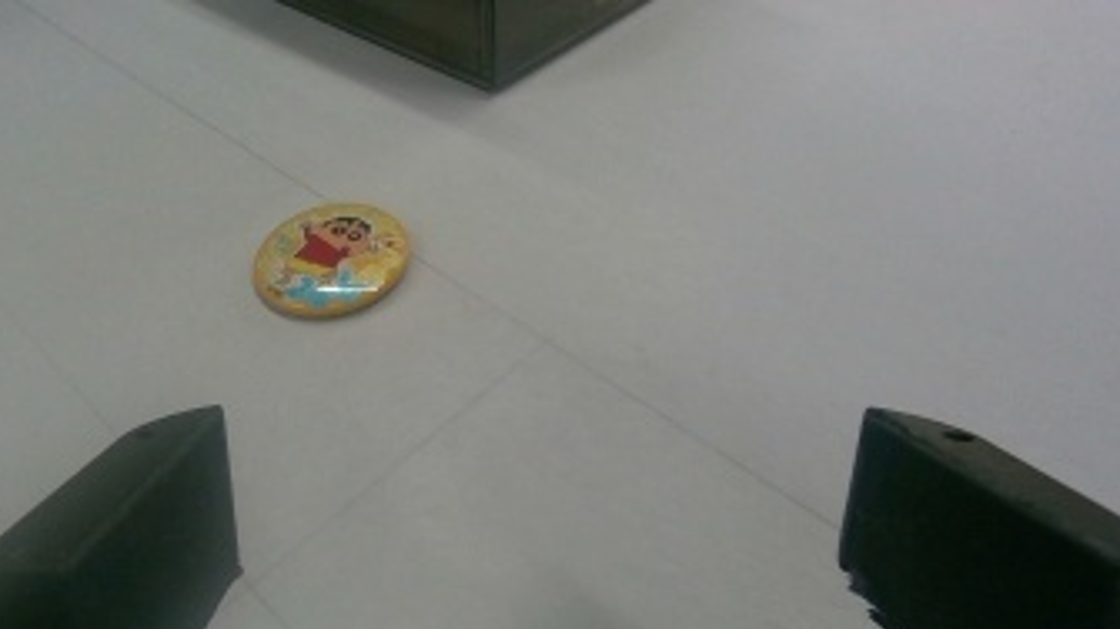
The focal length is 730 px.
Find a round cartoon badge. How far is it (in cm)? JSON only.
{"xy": [332, 259], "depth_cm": 20.0}
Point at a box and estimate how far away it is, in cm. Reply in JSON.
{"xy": [483, 41], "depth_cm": 24.9}
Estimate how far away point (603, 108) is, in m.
0.254
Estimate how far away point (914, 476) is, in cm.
8.4
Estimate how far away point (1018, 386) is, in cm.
17.3
